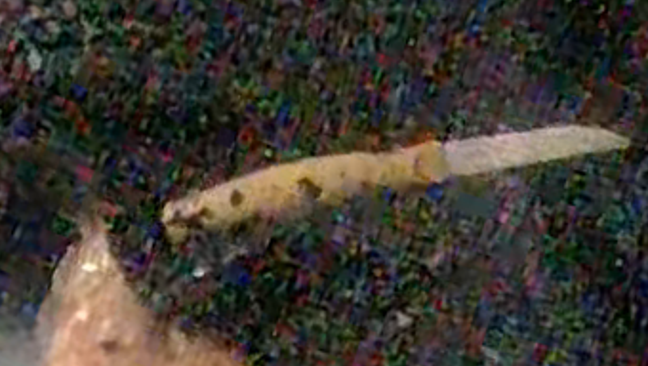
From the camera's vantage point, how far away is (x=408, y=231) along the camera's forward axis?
447 millimetres

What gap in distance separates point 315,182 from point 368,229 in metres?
0.024

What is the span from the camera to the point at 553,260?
1.487 ft

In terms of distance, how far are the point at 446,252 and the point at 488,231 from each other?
18 mm

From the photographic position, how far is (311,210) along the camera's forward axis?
448mm

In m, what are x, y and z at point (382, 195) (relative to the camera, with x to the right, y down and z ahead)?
(0.020, 0.004, 0.448)

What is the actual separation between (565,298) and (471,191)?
0.050 meters

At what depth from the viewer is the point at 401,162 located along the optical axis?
45.2 centimetres

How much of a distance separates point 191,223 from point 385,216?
65 mm

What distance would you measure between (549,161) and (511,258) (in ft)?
0.118

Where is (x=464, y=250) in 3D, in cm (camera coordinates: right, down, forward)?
(4.7, 2.3, 44.8)

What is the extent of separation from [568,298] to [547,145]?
5.3 cm

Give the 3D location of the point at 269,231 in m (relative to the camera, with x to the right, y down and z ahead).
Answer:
(-0.018, 0.016, 0.446)

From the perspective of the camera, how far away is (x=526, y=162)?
1.487 ft

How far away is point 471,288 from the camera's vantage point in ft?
1.478

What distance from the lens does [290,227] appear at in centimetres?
44.7

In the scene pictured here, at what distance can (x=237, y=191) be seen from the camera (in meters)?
0.448

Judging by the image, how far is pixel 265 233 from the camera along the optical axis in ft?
1.464
